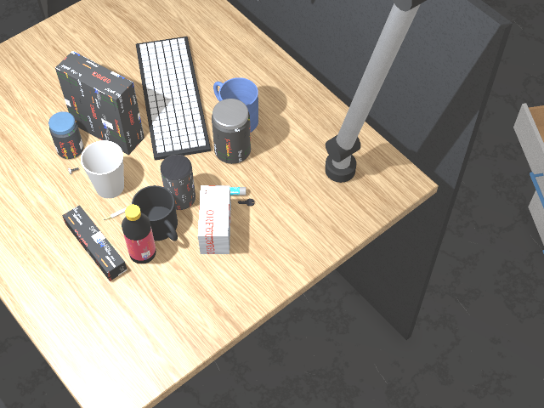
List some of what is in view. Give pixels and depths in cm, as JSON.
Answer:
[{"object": "box", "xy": [100, 101], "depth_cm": 184.9}, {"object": "can", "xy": [178, 180], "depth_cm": 179.0}]

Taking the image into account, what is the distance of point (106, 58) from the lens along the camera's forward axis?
2.131 meters

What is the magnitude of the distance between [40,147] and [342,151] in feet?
2.287

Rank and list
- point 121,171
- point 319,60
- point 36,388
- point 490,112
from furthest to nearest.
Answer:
point 490,112 → point 36,388 → point 319,60 → point 121,171

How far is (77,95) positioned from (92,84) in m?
0.079

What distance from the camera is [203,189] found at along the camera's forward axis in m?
1.828

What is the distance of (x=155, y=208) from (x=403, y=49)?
63.5 centimetres

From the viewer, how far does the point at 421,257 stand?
230.1 cm

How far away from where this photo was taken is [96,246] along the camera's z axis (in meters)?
1.793

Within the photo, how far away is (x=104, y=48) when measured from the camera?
214.8 centimetres

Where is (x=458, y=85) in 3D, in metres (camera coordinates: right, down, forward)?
(0.380, -0.241, 1.758)

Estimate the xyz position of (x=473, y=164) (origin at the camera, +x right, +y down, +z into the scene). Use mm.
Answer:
(712, -140, 3056)

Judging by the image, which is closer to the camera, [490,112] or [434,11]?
[434,11]

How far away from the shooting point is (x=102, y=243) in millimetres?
1797

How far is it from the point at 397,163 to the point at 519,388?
40.26 inches

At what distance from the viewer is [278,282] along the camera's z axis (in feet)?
5.869

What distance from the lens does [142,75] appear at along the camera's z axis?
208.2 centimetres

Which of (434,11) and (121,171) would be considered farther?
(121,171)
